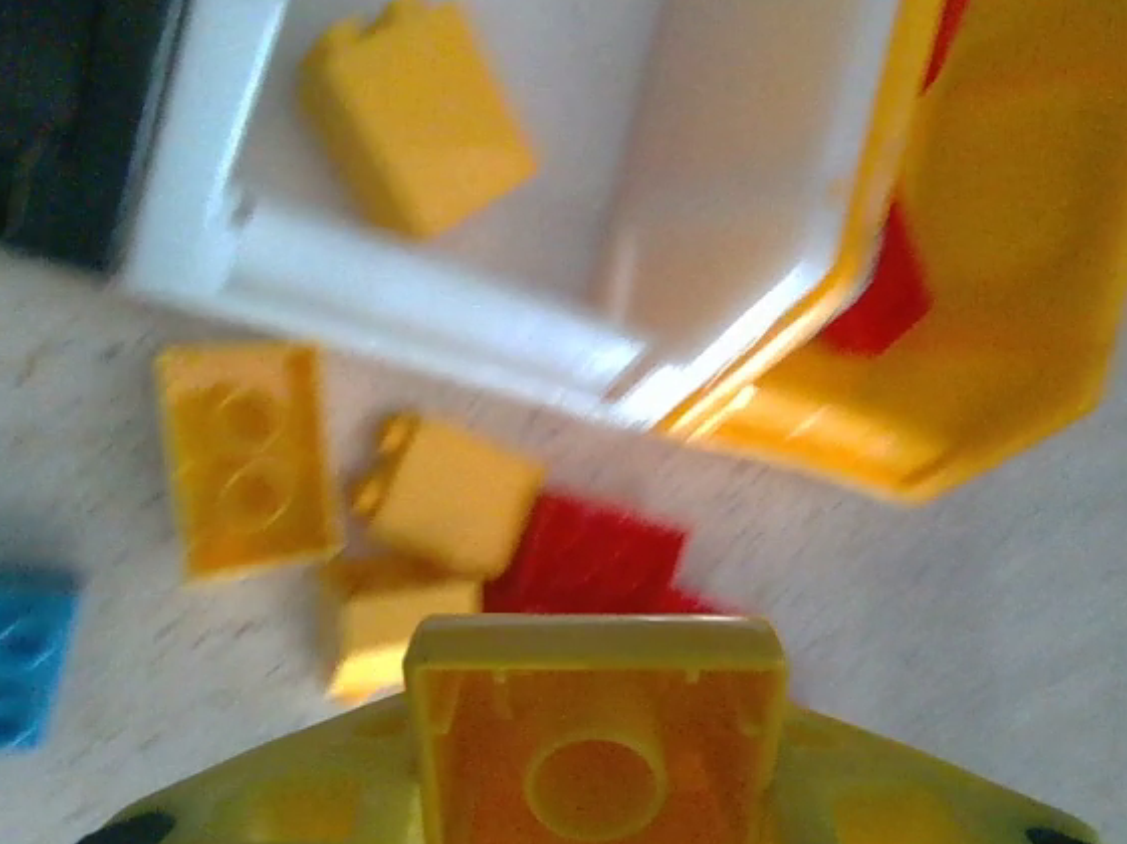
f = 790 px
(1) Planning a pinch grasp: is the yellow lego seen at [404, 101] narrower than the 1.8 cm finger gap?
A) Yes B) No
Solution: B
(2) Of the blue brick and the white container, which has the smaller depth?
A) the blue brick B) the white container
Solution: A
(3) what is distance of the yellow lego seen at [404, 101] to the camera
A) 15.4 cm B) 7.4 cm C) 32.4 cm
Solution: A
